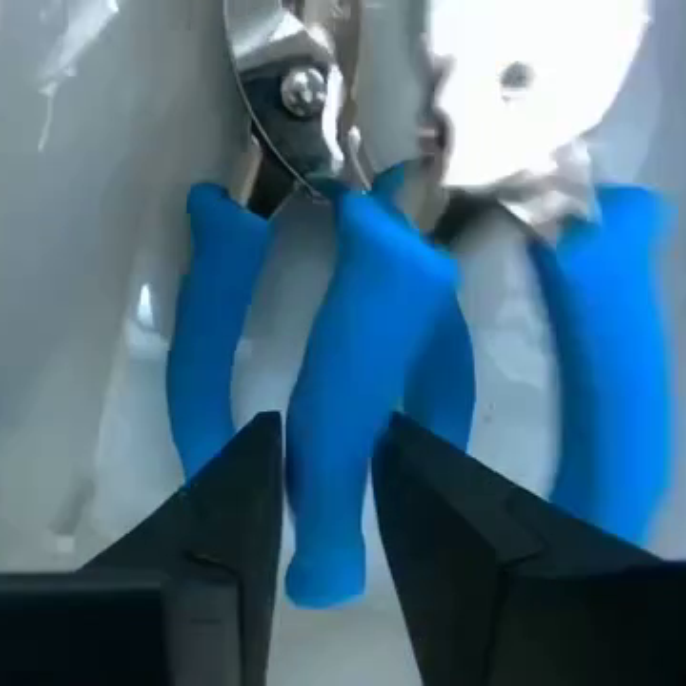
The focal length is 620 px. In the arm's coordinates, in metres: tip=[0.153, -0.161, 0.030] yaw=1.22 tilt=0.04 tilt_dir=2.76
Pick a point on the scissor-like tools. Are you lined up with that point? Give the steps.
Scissor-like tools: pixel (406, 334)
Spot straight below the gripper: (337, 444)
Error right in the picture: about 0.008 m
Error up in the picture: about 0.023 m
Picture right, in the arm's axes = (cos(yaw), sin(yaw)) = (cos(1.22), sin(1.22)) = (0.344, 0.939)
Picture up, in the arm's axes = (-sin(yaw), cos(yaw)) = (-0.939, 0.344)
Move = error right * picture right + error up * picture up = 0.008 * (0.344, 0.939) + 0.023 * (-0.939, 0.344) = (-0.019, 0.015) m
Goal = tip + move = (0.153, -0.161) + (-0.019, 0.015) = (0.134, -0.146) m
Length of the move = sqrt((-0.019)^2 + 0.015^2) = 0.024 m
Lined up (within 0.02 m)? 0.024 >= 0.02, so no
